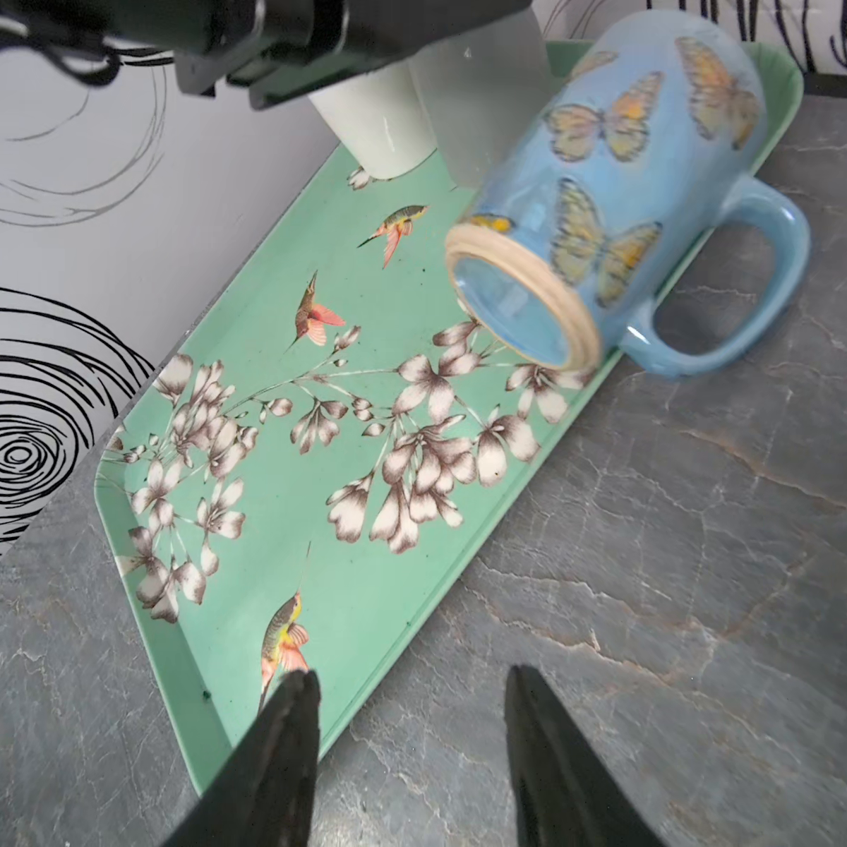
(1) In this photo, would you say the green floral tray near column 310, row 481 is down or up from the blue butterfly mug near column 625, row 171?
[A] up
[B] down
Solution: B
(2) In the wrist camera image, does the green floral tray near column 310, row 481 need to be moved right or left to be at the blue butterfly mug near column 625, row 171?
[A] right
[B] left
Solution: A
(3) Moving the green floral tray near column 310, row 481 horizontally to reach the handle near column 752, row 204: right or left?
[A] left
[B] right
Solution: B
